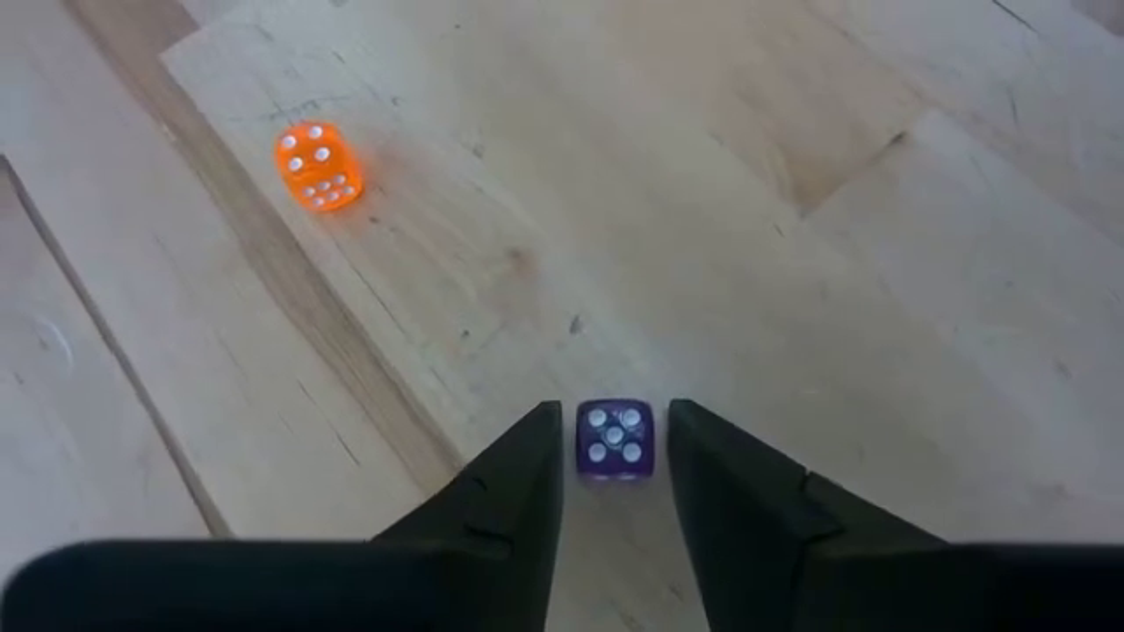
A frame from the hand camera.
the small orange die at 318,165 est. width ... 1.5 cm.
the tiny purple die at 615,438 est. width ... 1.5 cm.
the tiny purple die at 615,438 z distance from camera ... 10.6 cm.
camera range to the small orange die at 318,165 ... 12.1 cm.
